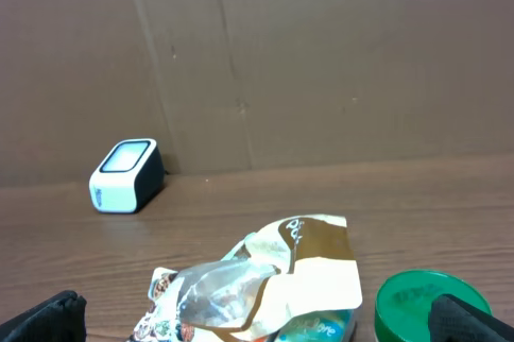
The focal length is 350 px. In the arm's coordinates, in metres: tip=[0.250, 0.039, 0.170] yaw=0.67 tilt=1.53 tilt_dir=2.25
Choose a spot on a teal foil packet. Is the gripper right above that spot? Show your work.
Teal foil packet: pixel (312, 340)
Where the gripper would land: below the image
Offset right in the image ≈ 0.012 m
Offset up in the image ≈ 0.114 m
Image right, in the arm's axes = (cos(yaw), sin(yaw)) = (cos(0.67), sin(0.67)) = (0.784, 0.621)
Image up, in the arm's axes = (-sin(yaw), cos(yaw)) = (-0.621, 0.784)
Move = offset right × image right + offset up × image up = 0.012 × (0.784, 0.621) + 0.114 × (-0.621, 0.784) = (-0.061, 0.097) m
Target = tip + move = (0.250, 0.039) + (-0.061, 0.097) = (0.189, 0.136) m
Distance to move = √((-0.061)² + 0.097²) = 0.115 m
Lined up (within 0.02 m)? 0.115 ≥ 0.02, so no
